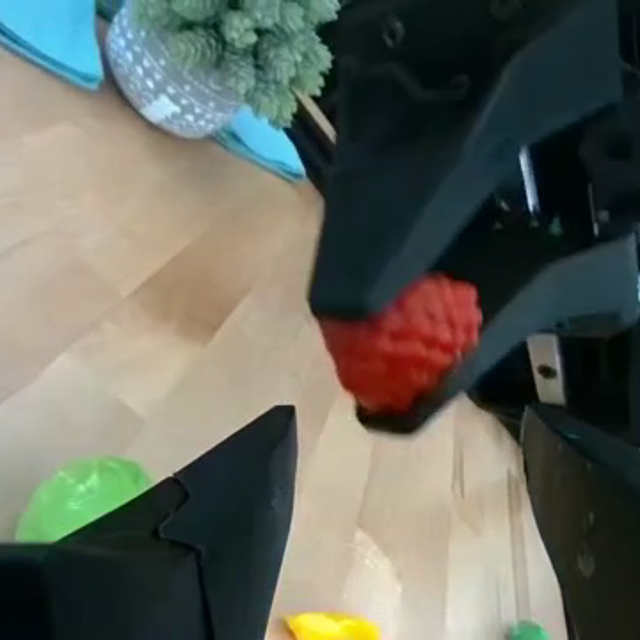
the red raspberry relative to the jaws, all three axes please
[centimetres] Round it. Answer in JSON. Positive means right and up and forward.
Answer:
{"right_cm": 0, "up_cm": 2, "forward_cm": -1}
